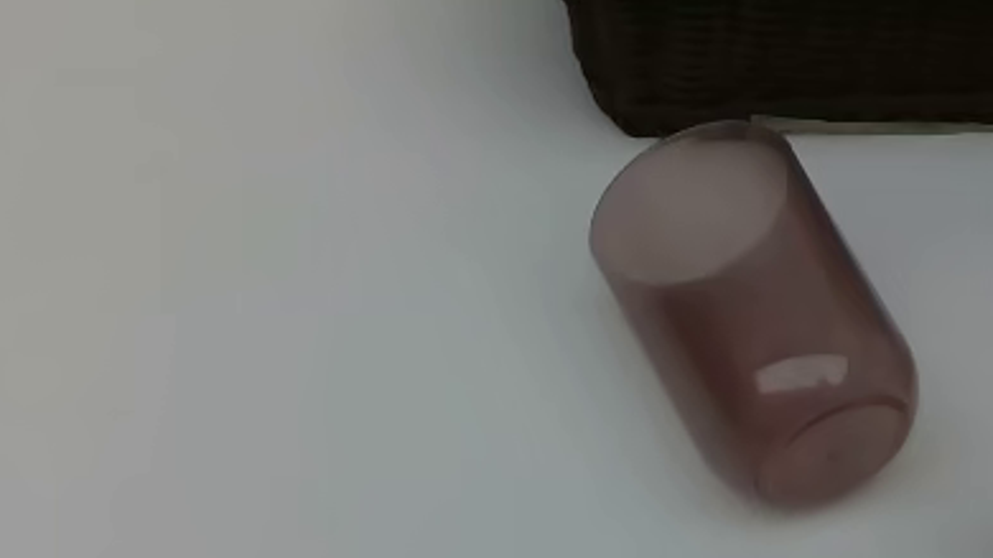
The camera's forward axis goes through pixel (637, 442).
**Question:** Using a camera-centered coordinate system with x right, y down, z forward, where is the mauve cup, in meters?
**Answer:** (0.036, -0.026, 0.404)

